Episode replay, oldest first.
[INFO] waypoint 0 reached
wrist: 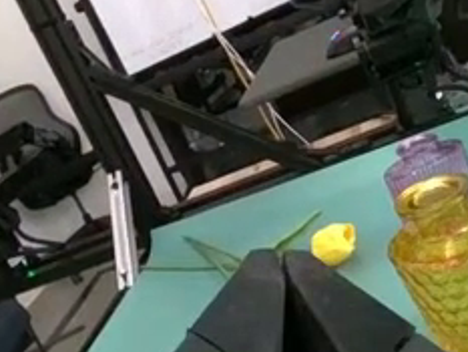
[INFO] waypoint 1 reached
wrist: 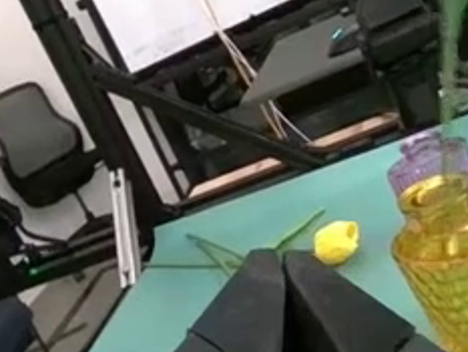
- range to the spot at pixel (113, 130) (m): 0.819
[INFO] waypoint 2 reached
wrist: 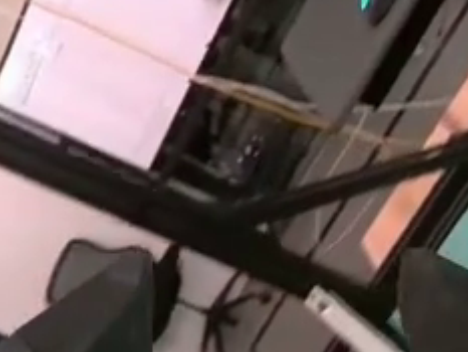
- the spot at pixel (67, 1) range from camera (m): 3.634
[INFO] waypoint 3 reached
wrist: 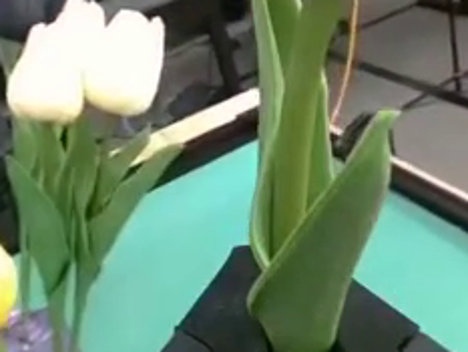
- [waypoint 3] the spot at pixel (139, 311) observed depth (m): 0.612
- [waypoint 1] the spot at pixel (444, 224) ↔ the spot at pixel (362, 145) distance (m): 0.434
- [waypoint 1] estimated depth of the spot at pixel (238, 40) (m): 4.034
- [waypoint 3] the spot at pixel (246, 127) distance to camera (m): 0.892
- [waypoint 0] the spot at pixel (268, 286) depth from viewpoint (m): 0.089
